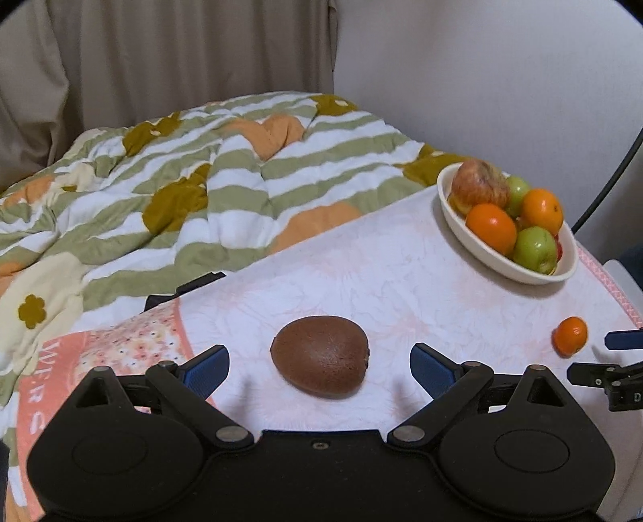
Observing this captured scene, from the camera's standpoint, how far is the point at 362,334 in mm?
189

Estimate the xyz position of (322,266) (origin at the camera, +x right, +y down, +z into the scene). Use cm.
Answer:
(0.1, -1.2, 26.1)

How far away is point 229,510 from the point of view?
0.127 feet

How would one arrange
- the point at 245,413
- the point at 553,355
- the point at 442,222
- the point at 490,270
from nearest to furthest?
1. the point at 245,413
2. the point at 553,355
3. the point at 490,270
4. the point at 442,222

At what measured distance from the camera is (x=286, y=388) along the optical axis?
0.19 metres

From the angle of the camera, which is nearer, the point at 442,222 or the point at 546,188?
the point at 442,222

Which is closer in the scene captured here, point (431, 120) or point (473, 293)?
point (473, 293)

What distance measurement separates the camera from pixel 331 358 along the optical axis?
0.17 m

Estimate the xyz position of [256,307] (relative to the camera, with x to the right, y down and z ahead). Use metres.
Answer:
(-0.050, 0.022, 0.231)

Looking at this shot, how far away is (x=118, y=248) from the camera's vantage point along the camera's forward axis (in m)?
0.48

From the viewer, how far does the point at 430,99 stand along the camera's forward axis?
0.83 meters

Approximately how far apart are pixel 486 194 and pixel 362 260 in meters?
0.15

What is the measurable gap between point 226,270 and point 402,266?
0.912 feet

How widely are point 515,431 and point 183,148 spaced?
885mm

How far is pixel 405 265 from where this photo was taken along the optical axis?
0.882ft

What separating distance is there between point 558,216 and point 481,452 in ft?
1.05

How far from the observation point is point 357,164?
0.70 meters

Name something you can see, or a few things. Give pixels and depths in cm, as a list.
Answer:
- brown kiwi [320,361]: 17.1 cm
- striped flowered quilt [181,181]: 61.8 cm
- pink-white tablecloth [394,281]: 25.6 cm
